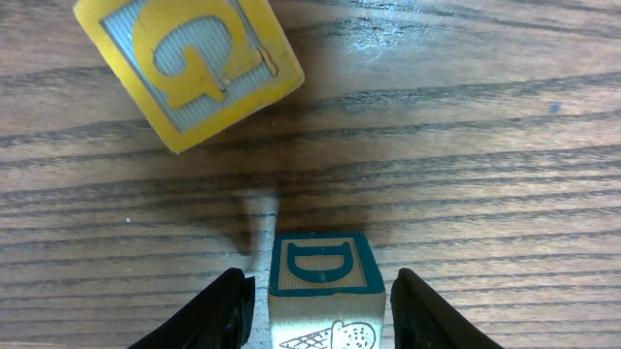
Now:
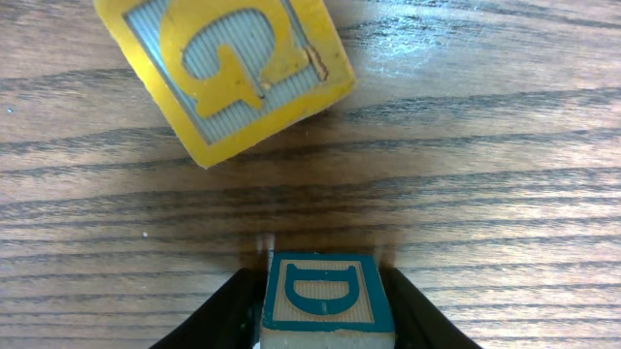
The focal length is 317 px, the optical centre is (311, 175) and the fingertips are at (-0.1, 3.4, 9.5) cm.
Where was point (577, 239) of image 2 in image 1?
[518, 215]
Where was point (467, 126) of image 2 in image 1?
[417, 115]
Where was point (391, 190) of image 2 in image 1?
[352, 174]
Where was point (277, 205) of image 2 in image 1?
[249, 189]
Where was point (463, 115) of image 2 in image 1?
[413, 106]
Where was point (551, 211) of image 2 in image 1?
[494, 191]
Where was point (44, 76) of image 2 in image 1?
[27, 73]
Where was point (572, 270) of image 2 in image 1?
[515, 243]
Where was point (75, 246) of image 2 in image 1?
[61, 233]
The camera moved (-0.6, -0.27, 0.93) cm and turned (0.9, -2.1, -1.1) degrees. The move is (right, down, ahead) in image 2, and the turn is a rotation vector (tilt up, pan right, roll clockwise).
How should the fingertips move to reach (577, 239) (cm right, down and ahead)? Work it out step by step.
Same point in image 1: (518, 215)
Lens distortion: small
Without the rotation = (518, 215) rotated by (-0.9, 2.1, 1.1) degrees = (535, 225)
Shift in x = 535 - 577 = -42 px
Pixels from centre = 535 - 311 = 224 px
Depth = (focal length * move right - pixels from centre * move ahead) / shift = (317 * (-0.6) - 224 * 0.93) / (-42) = (-190.2 - 208.32) / (-42) = -398.52 / (-42) = 9.5 cm
Right of the camera ≈ 8.1 cm
Down from the camera ≈ 2.0 cm
Offset = (right, down, depth) - fingertips = (8.1, 2.0, 9.5) - (-0.1, 3.4, 9.5) = (8.2, -1.4, 0.0) cm
Is that point where the fingertips would close? no
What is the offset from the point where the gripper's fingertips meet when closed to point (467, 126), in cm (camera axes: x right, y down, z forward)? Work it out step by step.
Same point in image 1: (417, 115)
Lens distortion: small
Without the rotation = (417, 115) rotated by (-0.9, 2.1, 1.1) degrees = (431, 122)
Shift in x = 431 - 467 = -36 px
Pixels from centre = 431 - 311 = 120 px
Depth = (focal length * move right - pixels from centre * move ahead) / shift = (317 * (-0.6) - 120 * 0.93) / (-36) = (-190.2 - 111.6) / (-36) = -301.8 / (-36) = 8.4 cm
Right of the camera = (x - centre x) * depth / focal length = (467 - 311) * 8.4 / 317 = 4.1 cm
Down from the camera = (y - centre y) * depth / focal length = (126 - 175) * 8.4 / 317 = -1.3 cm
Offset = (right, down, depth) - fingertips = (4.1, -1.3, 8.4) - (-0.1, 3.4, 9.5) = (4.2, -4.7, -1.1) cm
Is that point where the fingertips would close? no
